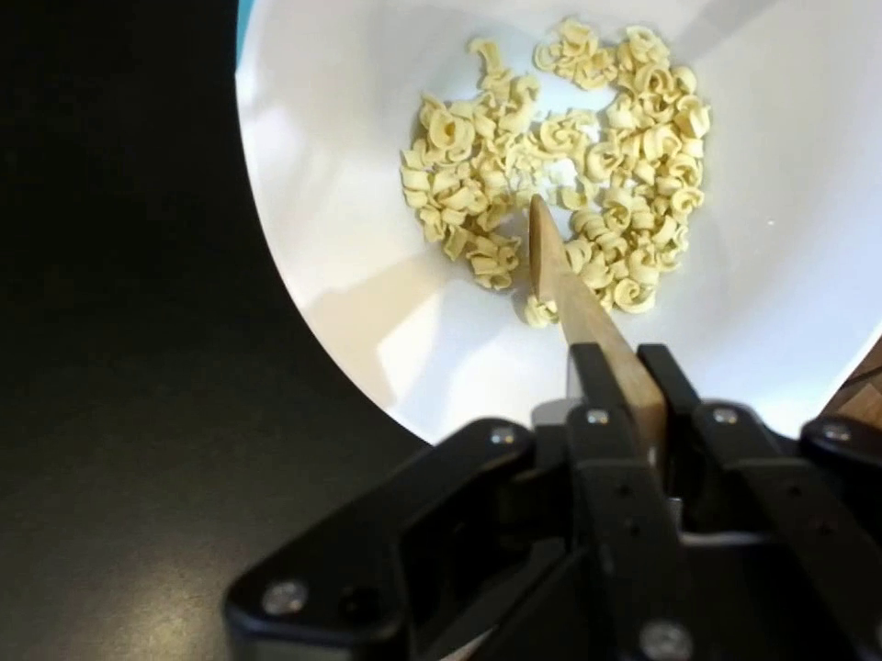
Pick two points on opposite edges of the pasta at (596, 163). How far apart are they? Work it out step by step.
Actual size ≈ 16.2 cm
Edges: (412, 132), (702, 181)
Size in pixels = √((702 - 412)² + (181 - 132)²) = 294 px
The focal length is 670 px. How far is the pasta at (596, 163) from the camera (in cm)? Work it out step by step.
Depth = focal length · actual size / size in pixels = 670 · 16.2 / 294 = 36.9 cm
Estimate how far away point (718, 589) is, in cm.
8.7
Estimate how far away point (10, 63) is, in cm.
39.7
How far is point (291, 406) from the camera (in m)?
0.45
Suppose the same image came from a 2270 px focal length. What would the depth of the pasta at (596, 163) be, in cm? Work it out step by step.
Depth = focal length · actual size / size in pixels = 2270 · 16.2 / 294 = 125.1 cm
